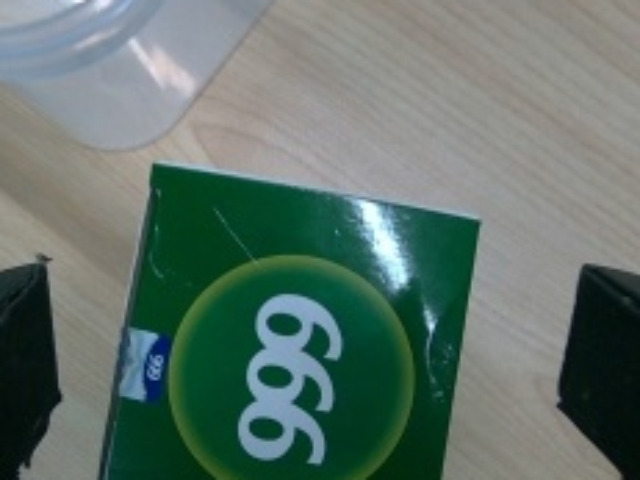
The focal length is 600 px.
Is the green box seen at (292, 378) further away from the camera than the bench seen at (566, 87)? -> no
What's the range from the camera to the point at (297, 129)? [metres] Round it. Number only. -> 0.21
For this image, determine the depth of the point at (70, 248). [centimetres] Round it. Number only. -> 20
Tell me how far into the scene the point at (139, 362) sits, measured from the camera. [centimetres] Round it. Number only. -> 13
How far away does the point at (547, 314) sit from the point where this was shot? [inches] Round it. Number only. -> 9
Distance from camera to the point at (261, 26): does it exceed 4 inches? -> yes
